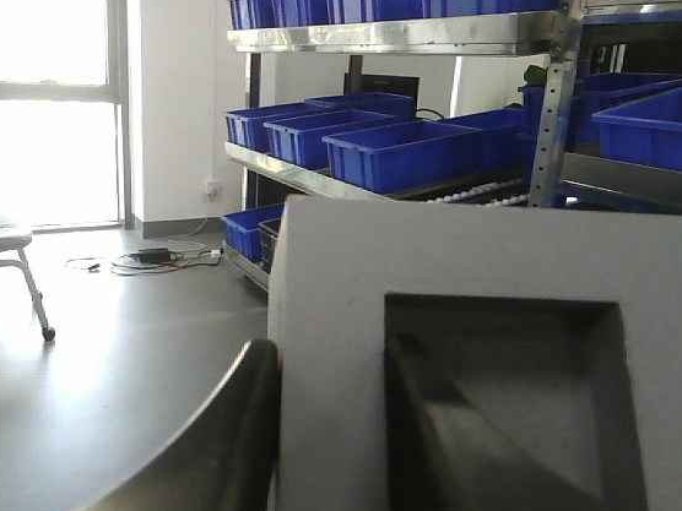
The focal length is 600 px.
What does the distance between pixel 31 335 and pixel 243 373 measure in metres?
2.77

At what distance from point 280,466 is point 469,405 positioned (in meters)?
0.04

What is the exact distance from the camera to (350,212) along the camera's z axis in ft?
0.38

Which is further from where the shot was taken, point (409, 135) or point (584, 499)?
point (409, 135)

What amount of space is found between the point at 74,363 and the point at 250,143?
118.3 cm

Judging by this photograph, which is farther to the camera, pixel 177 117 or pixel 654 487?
pixel 177 117

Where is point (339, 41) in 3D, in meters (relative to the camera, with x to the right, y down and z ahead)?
(-0.007, -0.744, 2.064)

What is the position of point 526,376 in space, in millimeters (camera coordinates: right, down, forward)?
(36, 23, 120)

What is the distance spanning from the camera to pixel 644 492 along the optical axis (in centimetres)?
10.5

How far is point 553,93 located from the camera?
1.49m

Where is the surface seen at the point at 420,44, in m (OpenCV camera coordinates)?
(0.226, -0.604, 1.712)

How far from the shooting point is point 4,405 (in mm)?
2046

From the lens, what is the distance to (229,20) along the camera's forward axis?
383.0cm

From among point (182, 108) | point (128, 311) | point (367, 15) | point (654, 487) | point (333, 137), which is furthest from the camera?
point (182, 108)

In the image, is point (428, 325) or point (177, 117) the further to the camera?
point (177, 117)

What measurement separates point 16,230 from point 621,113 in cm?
229.1

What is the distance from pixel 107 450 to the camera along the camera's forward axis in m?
1.86

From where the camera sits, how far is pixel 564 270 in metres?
0.12

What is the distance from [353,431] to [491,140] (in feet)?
7.11

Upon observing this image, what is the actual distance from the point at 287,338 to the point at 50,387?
2.35m

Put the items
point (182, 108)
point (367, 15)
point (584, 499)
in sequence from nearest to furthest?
1. point (584, 499)
2. point (367, 15)
3. point (182, 108)

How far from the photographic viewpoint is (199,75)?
3.87m

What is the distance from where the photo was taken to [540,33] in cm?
147.9
